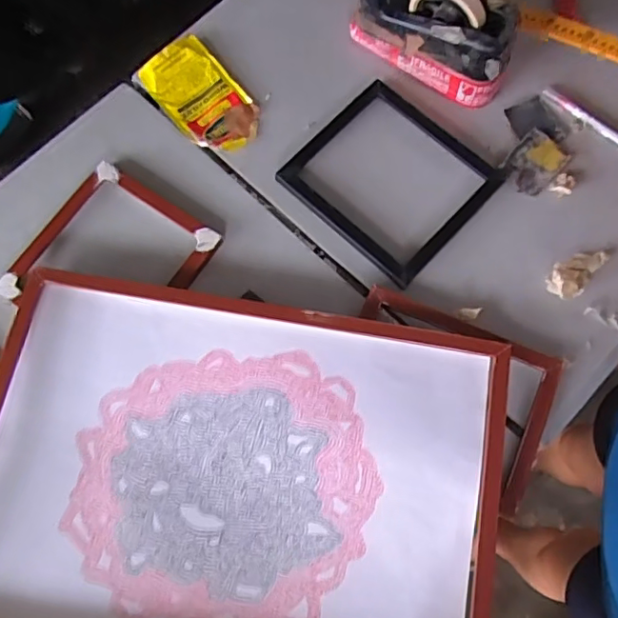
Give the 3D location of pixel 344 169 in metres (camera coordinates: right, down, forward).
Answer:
(0.044, -0.172, 0.692)

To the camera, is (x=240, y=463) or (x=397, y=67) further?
(x=397, y=67)

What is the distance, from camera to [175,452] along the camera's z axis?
1.986 feet

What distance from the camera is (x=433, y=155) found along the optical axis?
2.275ft

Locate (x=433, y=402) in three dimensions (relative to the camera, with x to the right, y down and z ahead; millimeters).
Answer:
(136, 102, 605)

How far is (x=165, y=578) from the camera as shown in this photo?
1.846 ft

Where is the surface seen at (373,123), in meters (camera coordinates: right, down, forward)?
(0.082, -0.234, 0.704)

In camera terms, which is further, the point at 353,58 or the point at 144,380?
the point at 353,58

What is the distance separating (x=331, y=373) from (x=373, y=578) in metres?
0.21

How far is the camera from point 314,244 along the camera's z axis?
688 millimetres

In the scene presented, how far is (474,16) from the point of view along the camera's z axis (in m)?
0.63

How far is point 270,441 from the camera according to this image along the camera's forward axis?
60.0 cm

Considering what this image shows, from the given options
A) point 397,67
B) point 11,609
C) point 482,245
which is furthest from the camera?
point 397,67

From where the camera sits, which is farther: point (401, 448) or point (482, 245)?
point (482, 245)

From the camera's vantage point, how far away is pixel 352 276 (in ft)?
2.19

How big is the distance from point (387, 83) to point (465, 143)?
5.14 inches

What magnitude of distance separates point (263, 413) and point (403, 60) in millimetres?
480

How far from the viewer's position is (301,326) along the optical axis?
62.0cm

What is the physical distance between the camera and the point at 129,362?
63.1 centimetres

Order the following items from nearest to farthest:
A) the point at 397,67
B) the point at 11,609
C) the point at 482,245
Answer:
the point at 11,609, the point at 482,245, the point at 397,67

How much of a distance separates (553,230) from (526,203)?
47mm

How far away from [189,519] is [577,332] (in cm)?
47.6

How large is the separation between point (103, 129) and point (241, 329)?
12.85 inches
